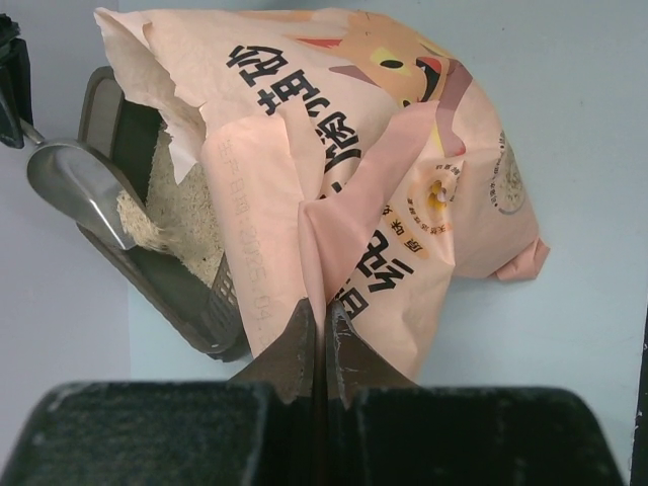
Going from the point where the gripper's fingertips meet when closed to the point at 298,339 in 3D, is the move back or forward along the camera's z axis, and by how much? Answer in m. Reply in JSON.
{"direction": "back", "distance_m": 0.053}

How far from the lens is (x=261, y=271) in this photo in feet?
0.497

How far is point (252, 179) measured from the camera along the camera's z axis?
0.524 feet

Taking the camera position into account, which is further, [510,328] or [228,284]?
[228,284]

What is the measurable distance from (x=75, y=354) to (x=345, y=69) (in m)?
0.661

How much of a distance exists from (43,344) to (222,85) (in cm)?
60.9

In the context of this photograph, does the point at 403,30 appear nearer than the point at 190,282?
Yes

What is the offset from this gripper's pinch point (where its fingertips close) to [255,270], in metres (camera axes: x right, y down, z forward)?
(-0.026, -0.008, 0.004)

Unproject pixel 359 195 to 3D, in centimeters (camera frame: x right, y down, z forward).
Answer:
(1.2, -1.8, 14.1)

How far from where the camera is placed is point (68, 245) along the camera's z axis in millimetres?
612

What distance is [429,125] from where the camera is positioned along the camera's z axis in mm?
166

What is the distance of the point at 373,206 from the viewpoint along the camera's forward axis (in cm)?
14.2

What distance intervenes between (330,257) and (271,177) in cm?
4.6

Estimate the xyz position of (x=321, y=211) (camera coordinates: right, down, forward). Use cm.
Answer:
(-0.2, -1.2, 13.4)

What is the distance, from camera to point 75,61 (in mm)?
599

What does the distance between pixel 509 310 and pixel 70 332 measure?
64.3 cm

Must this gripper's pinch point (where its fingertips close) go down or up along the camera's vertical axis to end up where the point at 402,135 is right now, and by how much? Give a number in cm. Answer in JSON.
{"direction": "up", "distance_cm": 6.2}

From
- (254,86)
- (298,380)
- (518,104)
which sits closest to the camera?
(298,380)

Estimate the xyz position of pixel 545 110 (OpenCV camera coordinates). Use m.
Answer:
(0.150, -0.093, 0.270)

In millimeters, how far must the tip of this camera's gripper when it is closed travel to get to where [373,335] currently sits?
36

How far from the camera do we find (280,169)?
16.0 centimetres

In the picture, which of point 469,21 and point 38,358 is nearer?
point 469,21

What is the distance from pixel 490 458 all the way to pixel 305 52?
200mm

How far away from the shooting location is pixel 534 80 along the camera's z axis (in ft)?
0.896

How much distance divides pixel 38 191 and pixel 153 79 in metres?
0.294

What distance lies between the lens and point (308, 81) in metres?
0.181

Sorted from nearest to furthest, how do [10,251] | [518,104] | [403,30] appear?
[403,30] → [518,104] → [10,251]
